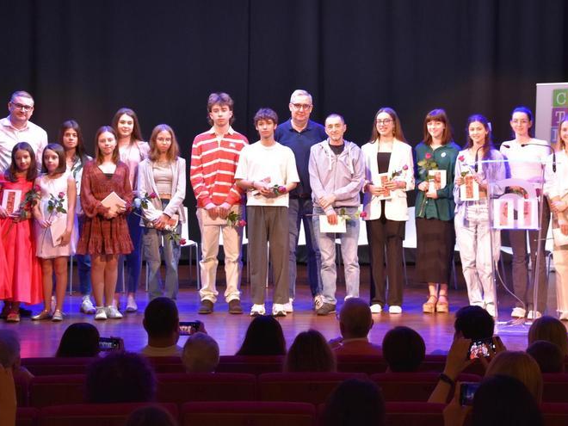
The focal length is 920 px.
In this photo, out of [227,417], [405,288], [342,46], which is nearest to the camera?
[227,417]

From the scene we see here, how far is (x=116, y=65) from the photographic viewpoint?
434 inches

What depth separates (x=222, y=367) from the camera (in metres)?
3.66

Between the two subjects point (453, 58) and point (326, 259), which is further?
point (453, 58)

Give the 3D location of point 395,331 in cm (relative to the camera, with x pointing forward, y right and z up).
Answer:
(349, 43, -45)

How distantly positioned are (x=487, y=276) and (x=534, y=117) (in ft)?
12.7

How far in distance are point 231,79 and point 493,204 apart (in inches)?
214

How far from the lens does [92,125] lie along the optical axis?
1110 centimetres

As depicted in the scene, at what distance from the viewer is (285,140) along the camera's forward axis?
299 inches

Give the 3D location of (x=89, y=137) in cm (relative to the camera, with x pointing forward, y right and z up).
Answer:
(1118, -235, 92)

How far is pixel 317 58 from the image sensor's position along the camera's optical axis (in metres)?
10.8

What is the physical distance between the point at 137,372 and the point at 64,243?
440 centimetres

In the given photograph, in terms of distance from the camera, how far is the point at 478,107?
1060 cm

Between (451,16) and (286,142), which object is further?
(451,16)

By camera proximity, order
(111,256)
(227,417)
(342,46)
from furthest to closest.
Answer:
(342,46), (111,256), (227,417)

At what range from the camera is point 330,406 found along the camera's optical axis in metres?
2.23

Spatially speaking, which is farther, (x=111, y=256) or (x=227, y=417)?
(x=111, y=256)

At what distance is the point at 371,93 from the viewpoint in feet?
35.5

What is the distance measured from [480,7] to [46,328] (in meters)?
6.36

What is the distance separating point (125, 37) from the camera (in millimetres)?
11003

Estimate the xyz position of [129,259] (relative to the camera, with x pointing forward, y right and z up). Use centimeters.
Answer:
(747, -125, -38)

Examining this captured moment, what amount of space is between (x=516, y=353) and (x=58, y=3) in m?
9.39

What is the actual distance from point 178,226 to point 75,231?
941 millimetres
